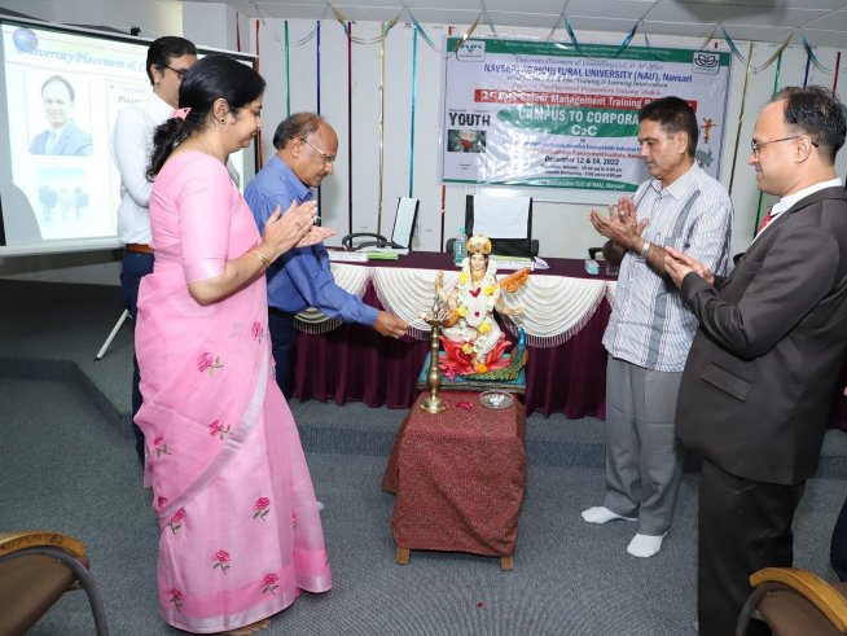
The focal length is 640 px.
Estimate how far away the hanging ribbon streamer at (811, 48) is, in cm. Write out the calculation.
Edges: (801, 32), (825, 73)
Real span ≈ 37.3 cm
Span in the image = √((825 − 801)² + (73 − 32)²) = 48 px
Distance = focal length × real span / span in the image = 640 × 37.3 / 48 = 497.3 cm
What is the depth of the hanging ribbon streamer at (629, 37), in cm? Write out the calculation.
Edges: (638, 22), (616, 57)
Real span ≈ 31.9 cm
Span in the image = √((638 − 616)² + (57 − 22)²) = 41 px
Distance = focal length × real span / span in the image = 640 × 31.9 / 41 = 498.0 cm
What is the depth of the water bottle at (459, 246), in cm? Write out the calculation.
Edges: (461, 226), (458, 266)
Real span ≈ 22.0 cm
Span in the image = √((461 − 458)² + (266 − 226)²) = 40 px
Distance = focal length × real span / span in the image = 640 × 22.0 / 40 = 352.0 cm
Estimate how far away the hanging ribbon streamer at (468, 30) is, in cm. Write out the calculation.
Edges: (482, 16), (453, 51)
Real span ≈ 35.3 cm
Span in the image = √((482 − 453)² + (51 − 16)²) = 45 px
Distance = focal length × real span / span in the image = 640 × 35.3 / 45 = 502.0 cm
